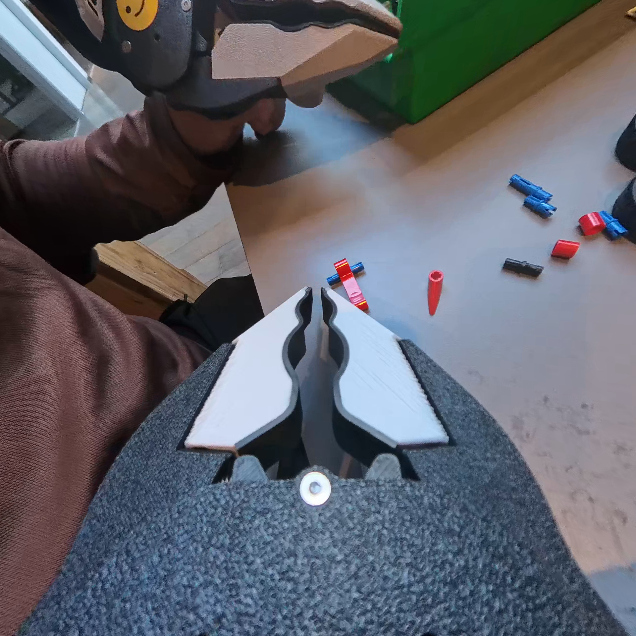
### Quick one: depth of the spot at pixel <39, 495>? Tell me briefly.
Roughly 12.9 cm.

### Work out how far the spot at pixel <266, 545> is from the camera's viewpoint. Answer in a sentence.
I'd estimate 4.4 cm.

### Check whether the distance from the camera to the spot at pixel <103, 305> is below 50 cm.
Yes.

### Checking: how far is the spot at pixel <625, 624> from my camera right now? Tell me briefly.
About 8.3 cm.

### Tell me: the spot at pixel <128, 188> or the spot at pixel <100, 332>, which is nearer the camera? Answer in a sentence.
It's the spot at pixel <100, 332>.

### What is the depth value of the spot at pixel <378, 343>? Tell me briefly.
9.6 cm.

